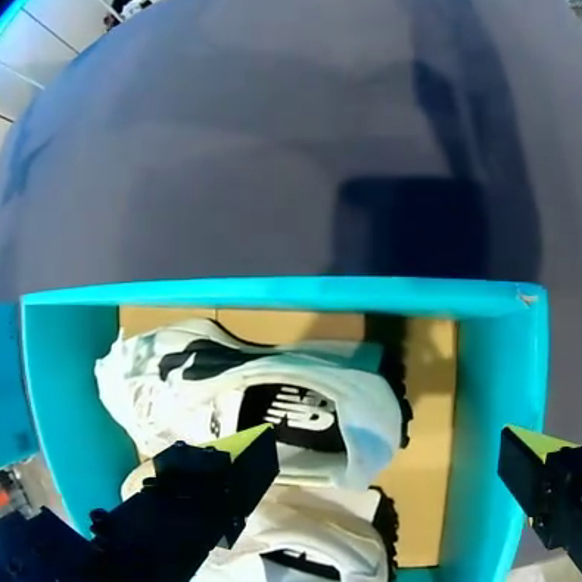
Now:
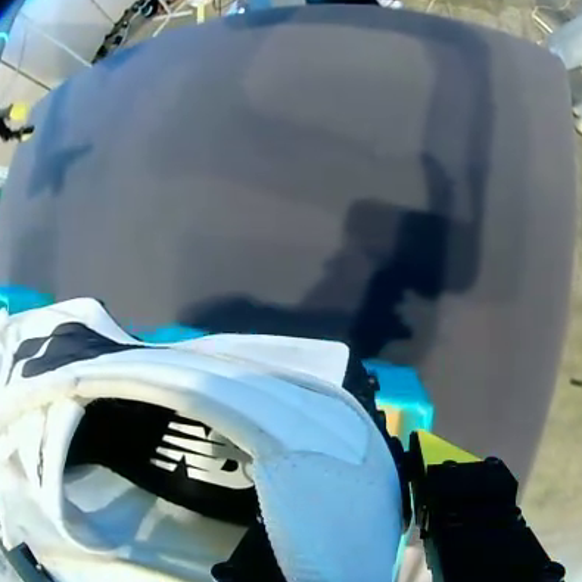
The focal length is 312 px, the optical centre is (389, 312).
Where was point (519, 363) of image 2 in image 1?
out of view
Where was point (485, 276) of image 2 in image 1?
[536, 154]
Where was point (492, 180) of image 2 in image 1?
[511, 56]
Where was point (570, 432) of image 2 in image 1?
out of view
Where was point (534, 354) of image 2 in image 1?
out of view
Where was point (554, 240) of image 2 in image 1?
out of view
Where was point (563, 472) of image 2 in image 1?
out of view
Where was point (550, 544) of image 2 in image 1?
out of view
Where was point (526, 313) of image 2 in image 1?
out of view
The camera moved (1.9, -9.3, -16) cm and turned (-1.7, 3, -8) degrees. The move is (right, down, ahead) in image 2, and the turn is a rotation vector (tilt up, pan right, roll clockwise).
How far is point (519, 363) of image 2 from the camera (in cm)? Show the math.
Match in image 1: out of view, so can't triangulate
Depth by eye ≈ 43.0 cm
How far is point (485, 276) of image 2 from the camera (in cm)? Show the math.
Match in image 1: (536, 154)
Lens distortion: too large to triangulate
Depth by eye ≈ 41.9 cm
